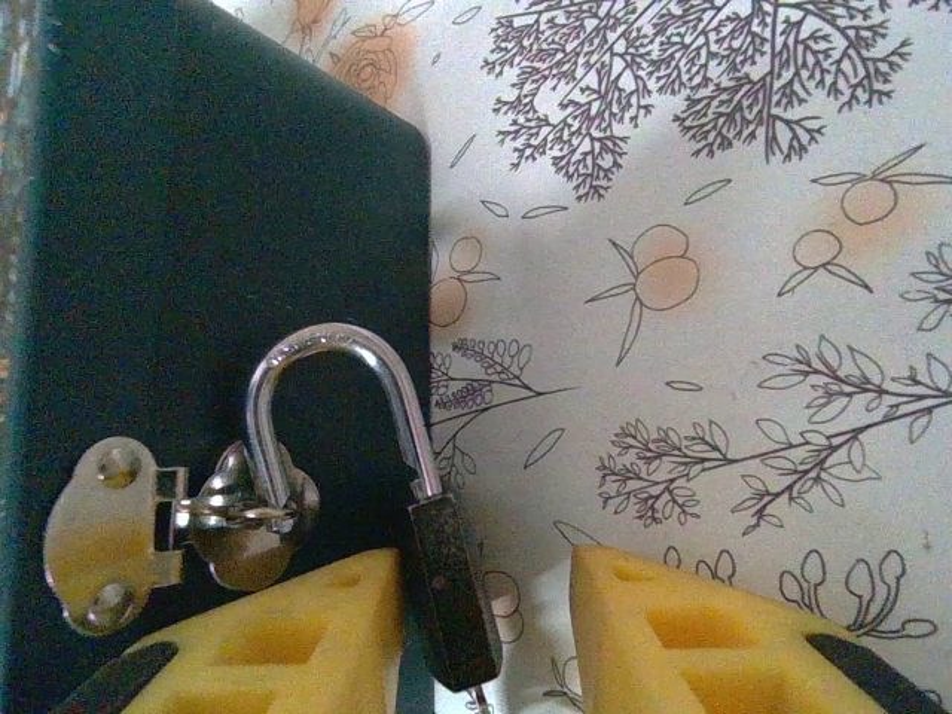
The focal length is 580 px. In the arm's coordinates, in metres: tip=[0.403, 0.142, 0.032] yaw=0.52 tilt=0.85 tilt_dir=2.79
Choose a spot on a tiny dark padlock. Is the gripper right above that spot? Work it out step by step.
Tiny dark padlock: at (449, 586)
Where the gripper would land: (487, 577)
Offset right in the image ≈ -0.003 m
Offset up in the image ≈ -0.001 m
Image right, in the arm's axes = (cos(yaw), sin(yaw)) = (cos(0.52), sin(0.52)) = (0.868, 0.497)
Image up, in the arm's axes = (-sin(yaw), cos(yaw)) = (-0.497, 0.868)
Move = offset right × image right + offset up × image up = -0.003 × (0.868, 0.497) + (-0.001) × (-0.497, 0.868) = (-0.002, -0.002) m
New position = tip + move = (0.403, 0.142) + (-0.002, -0.002) = (0.401, 0.140) m
Length of the move = √((-0.002)² + (-0.002)²) = 0.003 m
Lined up (within 0.02 m)? 0.003 < 0.02, so yes
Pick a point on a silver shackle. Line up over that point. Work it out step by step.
Silver shackle: at (319, 345)
Where the gripper would land: (487, 577)
Offset right in the image ≈ -0.012 m
Offset up in the image ≈ 0.036 m
Image right, in the arm's axes = (cos(yaw), sin(yaw)) = (cos(0.52), sin(0.52)) = (0.868, 0.497)
Image up, in the arm's axes = (-sin(yaw), cos(yaw)) = (-0.497, 0.868)
Move = offset right × image right + offset up × image up = -0.012 × (0.868, 0.497) + 0.036 × (-0.497, 0.868) = (-0.028, 0.025) m
New position = tip + move = (0.403, 0.142) + (-0.028, 0.025) = (0.375, 0.167) m
Length of the move = √((-0.028)² + 0.025²) = 0.038 m
Lined up to begin with (within 0.02 m)? 0.038 ≥ 0.02, so no
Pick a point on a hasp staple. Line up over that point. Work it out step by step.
Hasp staple: at (253, 513)
Where the gripper would land: (487, 577)
Offset right in the image ≈ -0.014 m
Offset up in the image ≈ 0.012 m
Image right, in the arm's axes = (cos(yaw), sin(yaw)) = (cos(0.52), sin(0.52)) = (0.868, 0.497)
Image up, in the arm's axes = (-sin(yaw), cos(yaw)) = (-0.497, 0.868)
Move = offset right × image right + offset up × image up = -0.014 × (0.868, 0.497) + 0.012 × (-0.497, 0.868) = (-0.018, 0.003) m
New position = tip + move = (0.403, 0.142) + (-0.018, 0.003) = (0.385, 0.145) m
Length of the move = √((-0.018)² + 0.003²) = 0.018 m
Lined up to begin with (within 0.02 m)? 0.018 < 0.02, so yes
